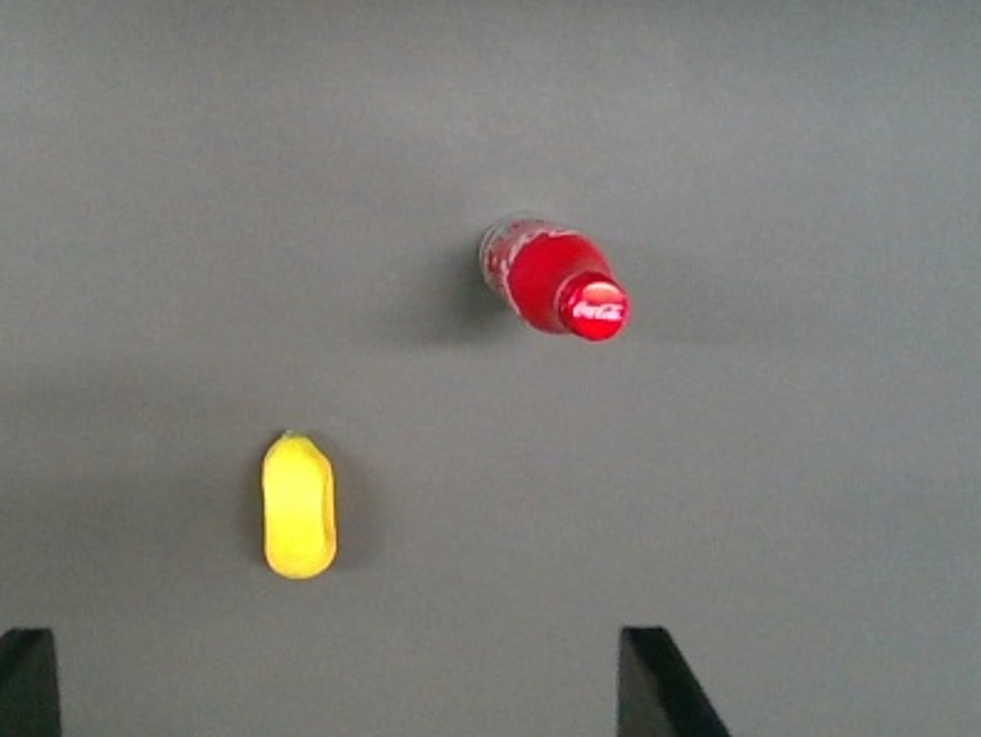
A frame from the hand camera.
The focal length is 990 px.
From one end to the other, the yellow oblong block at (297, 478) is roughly 85 mm.
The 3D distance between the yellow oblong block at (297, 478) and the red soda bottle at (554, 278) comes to 205 mm.
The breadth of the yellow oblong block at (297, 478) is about 40 mm.
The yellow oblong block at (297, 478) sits 571 mm from the camera.
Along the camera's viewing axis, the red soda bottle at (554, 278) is 462 mm out.
